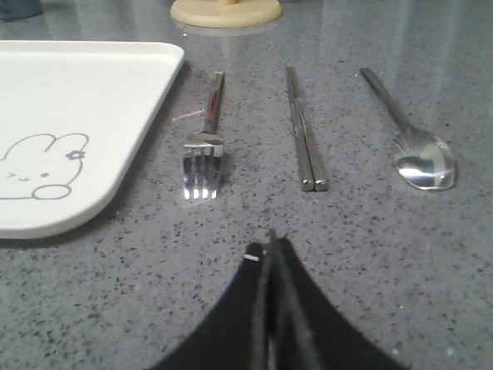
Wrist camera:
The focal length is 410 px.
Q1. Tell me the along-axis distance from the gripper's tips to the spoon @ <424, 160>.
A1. Still 13.5 cm.

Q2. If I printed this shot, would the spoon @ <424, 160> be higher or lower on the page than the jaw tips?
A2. In the shot, the spoon @ <424, 160> appears higher than the jaw tips.

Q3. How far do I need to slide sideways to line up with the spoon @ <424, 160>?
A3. My estimate is 9.3 cm to the right.

